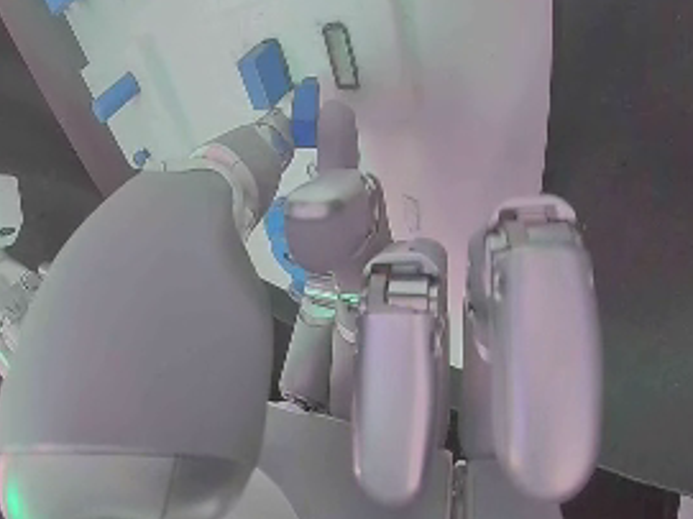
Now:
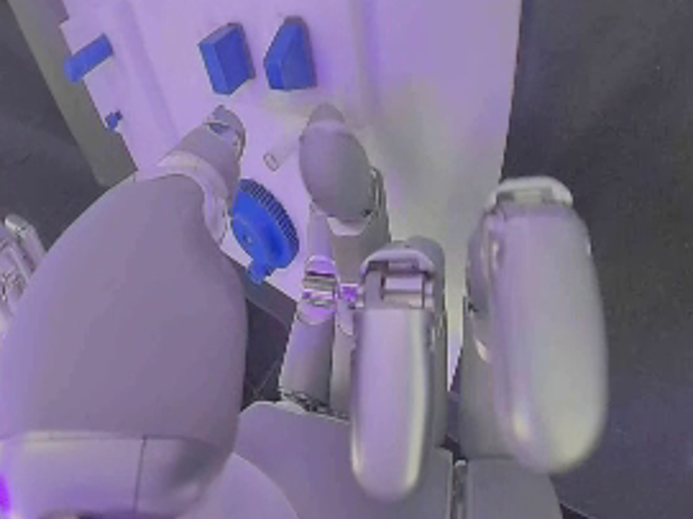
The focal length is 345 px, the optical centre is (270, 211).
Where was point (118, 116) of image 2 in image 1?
[146, 154]
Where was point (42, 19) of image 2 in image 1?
[61, 68]
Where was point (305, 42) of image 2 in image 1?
[346, 46]
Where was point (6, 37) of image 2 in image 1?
[22, 93]
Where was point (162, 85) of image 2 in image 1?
[192, 116]
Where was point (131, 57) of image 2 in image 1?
[159, 92]
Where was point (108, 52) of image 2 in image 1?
[134, 90]
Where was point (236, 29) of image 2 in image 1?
[273, 44]
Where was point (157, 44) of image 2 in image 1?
[186, 75]
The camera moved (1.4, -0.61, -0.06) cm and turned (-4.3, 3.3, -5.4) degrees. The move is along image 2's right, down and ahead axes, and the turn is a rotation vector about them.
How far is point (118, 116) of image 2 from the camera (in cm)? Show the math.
Match in image 1: (146, 154)
Lens distortion: too large to triangulate
Depth ≈ 30.5 cm
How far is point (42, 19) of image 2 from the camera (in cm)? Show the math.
Match in image 1: (61, 68)
Lens distortion: too large to triangulate
Depth ≈ 39.2 cm
